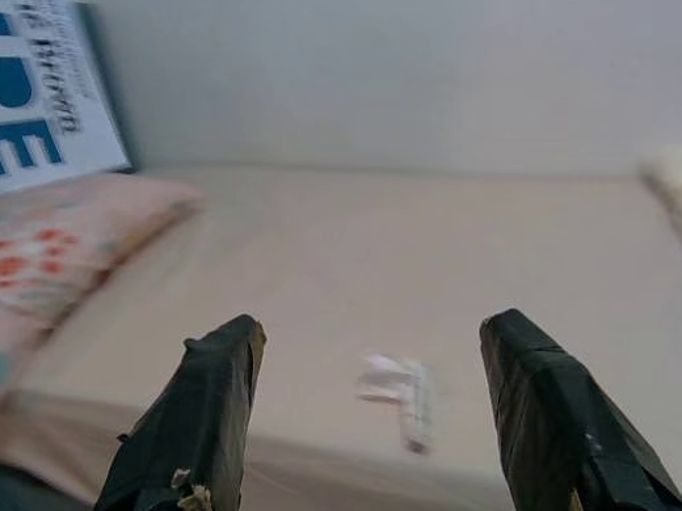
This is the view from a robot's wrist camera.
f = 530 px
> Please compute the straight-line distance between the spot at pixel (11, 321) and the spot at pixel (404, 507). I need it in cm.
~61.0 centimeters
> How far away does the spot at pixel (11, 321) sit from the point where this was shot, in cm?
~75.7 centimeters
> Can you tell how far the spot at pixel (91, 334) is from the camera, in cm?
~81.9 centimeters
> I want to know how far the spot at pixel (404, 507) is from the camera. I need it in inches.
~21.9 inches
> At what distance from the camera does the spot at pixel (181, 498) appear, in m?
~0.062 meters
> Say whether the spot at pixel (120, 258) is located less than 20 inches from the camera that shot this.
no
